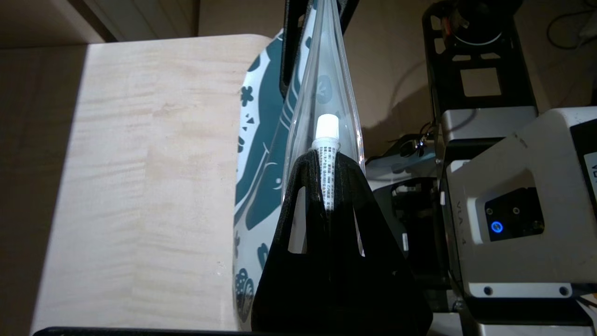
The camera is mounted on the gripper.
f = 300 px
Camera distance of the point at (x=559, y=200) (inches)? Depth: 9.6 in.
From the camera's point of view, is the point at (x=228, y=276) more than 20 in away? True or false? false
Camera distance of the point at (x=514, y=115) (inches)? The camera is 18.5 in from the point at (x=514, y=115).
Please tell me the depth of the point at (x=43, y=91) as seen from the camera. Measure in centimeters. It's about 31.4 cm away.
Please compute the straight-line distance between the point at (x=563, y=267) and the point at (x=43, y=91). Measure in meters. ~0.514 m
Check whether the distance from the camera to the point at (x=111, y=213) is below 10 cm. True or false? false
